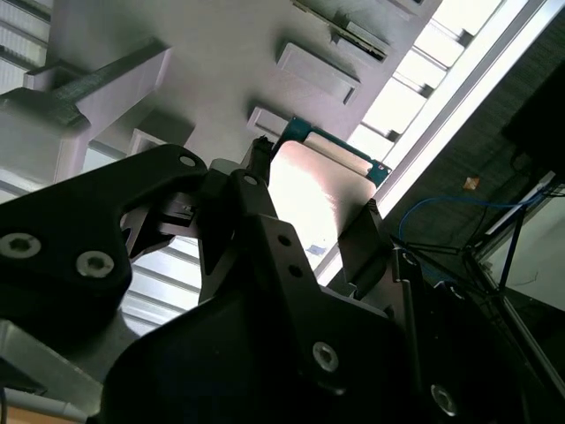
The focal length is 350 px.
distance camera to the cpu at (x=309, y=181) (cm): 14.0
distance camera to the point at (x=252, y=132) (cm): 26.6
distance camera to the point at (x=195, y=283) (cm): 36.7
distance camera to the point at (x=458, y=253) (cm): 132.1
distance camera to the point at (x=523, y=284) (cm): 131.3
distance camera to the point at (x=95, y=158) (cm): 28.9
